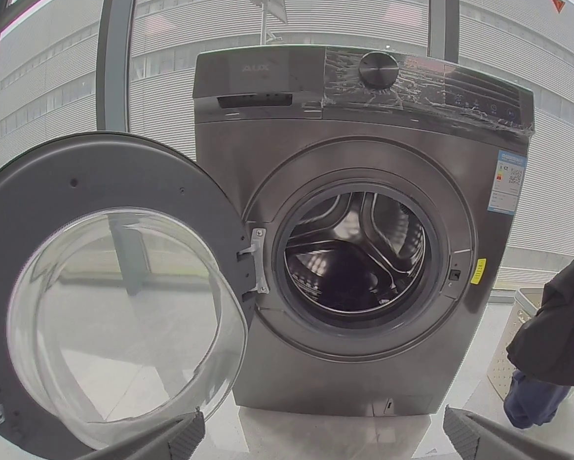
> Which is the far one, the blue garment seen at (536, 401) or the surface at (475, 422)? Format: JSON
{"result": "blue garment seen at (536, 401)"}
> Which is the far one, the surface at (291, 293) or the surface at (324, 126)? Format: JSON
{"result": "surface at (291, 293)"}
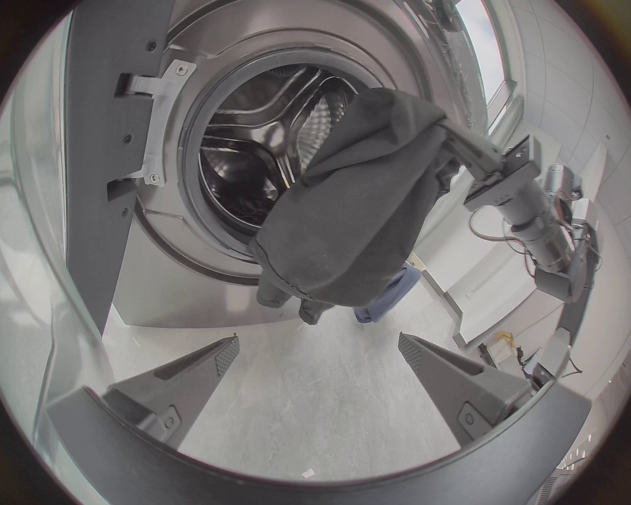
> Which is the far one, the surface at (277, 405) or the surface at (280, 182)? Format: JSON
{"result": "surface at (280, 182)"}
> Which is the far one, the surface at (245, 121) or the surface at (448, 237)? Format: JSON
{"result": "surface at (448, 237)"}
